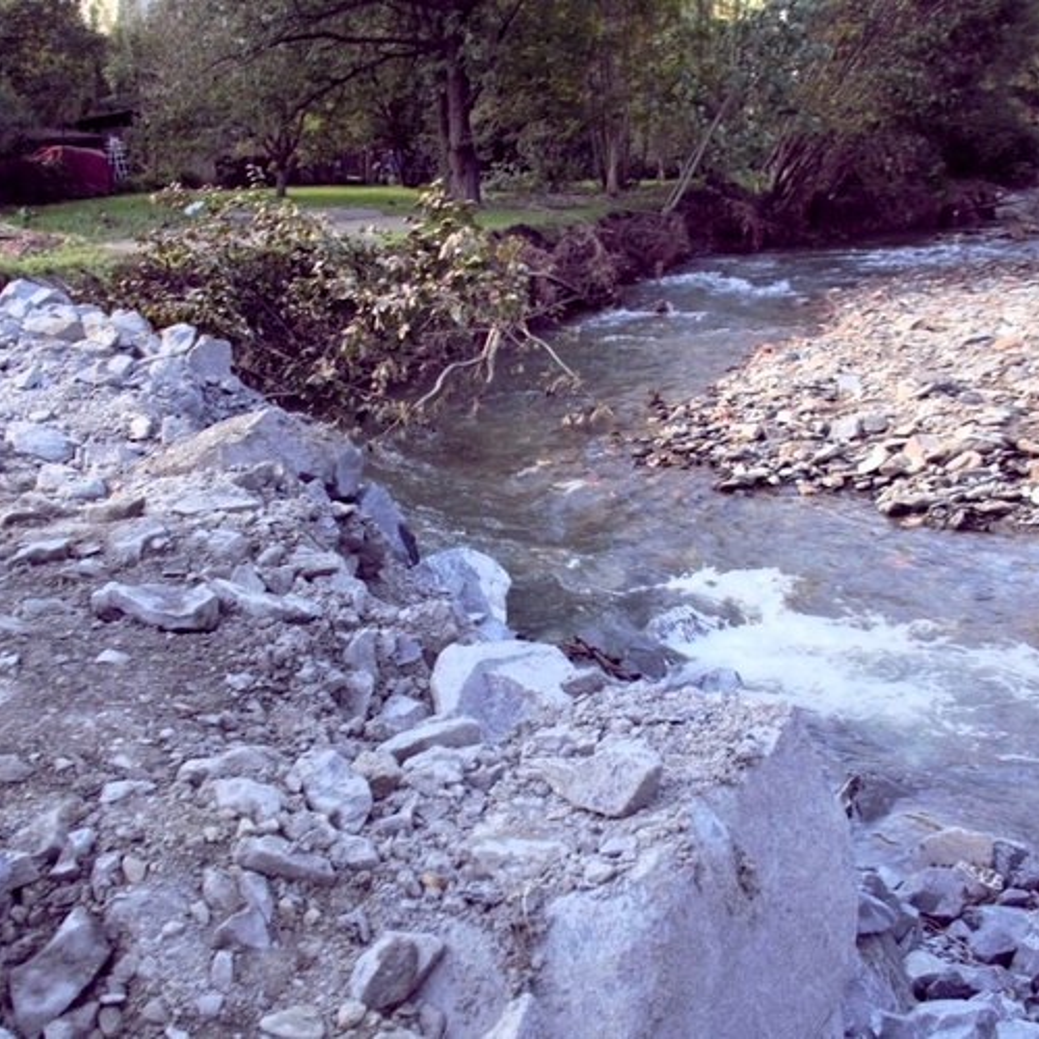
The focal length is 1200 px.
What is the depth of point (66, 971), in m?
2.580
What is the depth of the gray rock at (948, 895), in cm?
430.9
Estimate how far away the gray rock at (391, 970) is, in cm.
260.5
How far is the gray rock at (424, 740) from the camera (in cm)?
356.4
